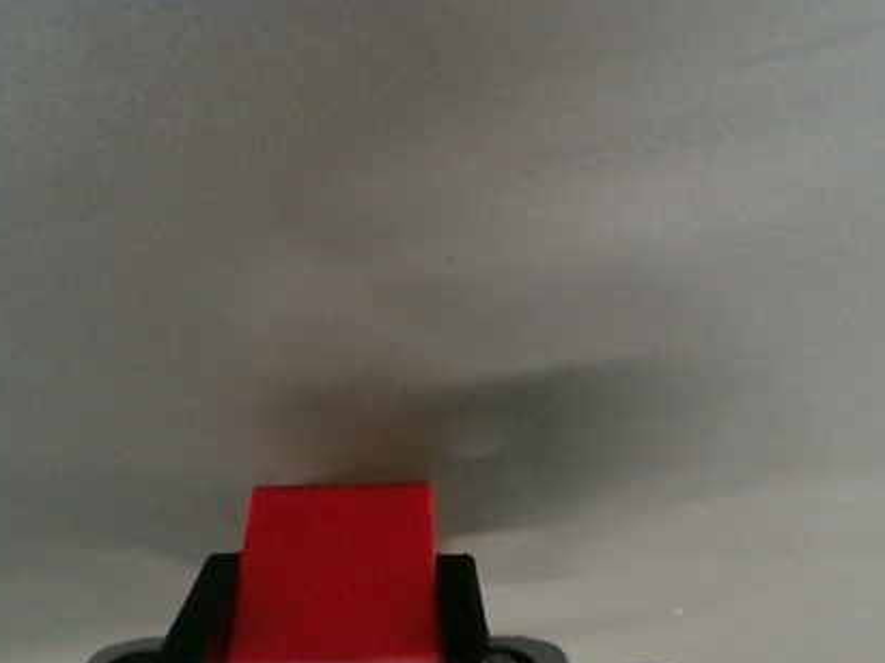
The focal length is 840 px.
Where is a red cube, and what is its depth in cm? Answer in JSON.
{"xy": [334, 661], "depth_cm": 13.2}
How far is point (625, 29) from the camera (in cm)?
10.4
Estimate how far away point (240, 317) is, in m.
0.133
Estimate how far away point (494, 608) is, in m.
0.187
